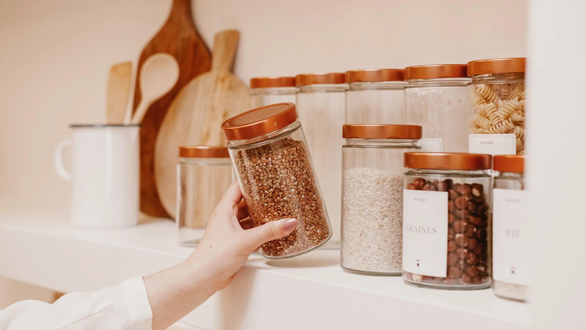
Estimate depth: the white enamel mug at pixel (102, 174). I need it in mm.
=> 1231
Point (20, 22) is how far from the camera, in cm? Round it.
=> 160
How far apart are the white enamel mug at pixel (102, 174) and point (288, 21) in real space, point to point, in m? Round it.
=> 0.37
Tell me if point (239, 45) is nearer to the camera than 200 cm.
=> Yes
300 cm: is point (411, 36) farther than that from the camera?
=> No
